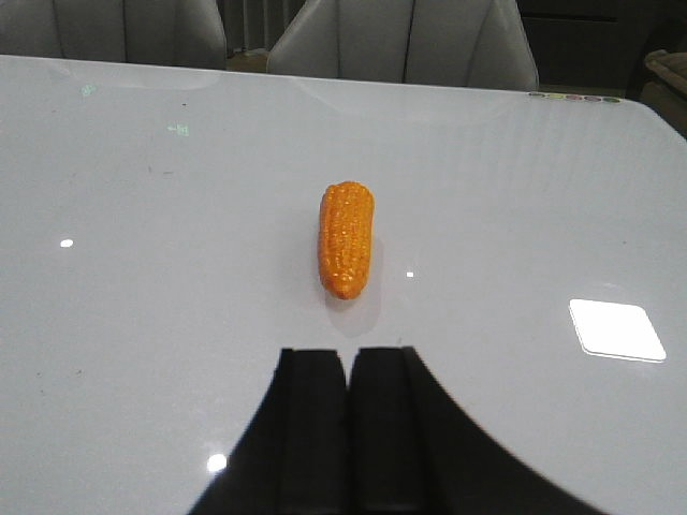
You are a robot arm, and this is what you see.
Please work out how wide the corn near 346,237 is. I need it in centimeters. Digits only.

4.1

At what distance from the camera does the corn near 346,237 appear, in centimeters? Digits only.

39.4

